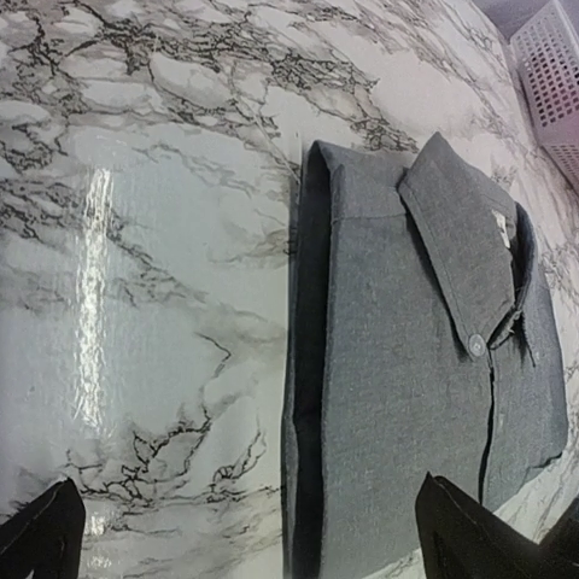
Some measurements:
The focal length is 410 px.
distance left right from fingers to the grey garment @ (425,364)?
8.5 cm to the right to line up with the grey garment.

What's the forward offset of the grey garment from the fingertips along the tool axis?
Approx. 9.0 cm.

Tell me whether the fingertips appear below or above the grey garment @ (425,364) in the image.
The fingertips appear below the grey garment @ (425,364) in the image.

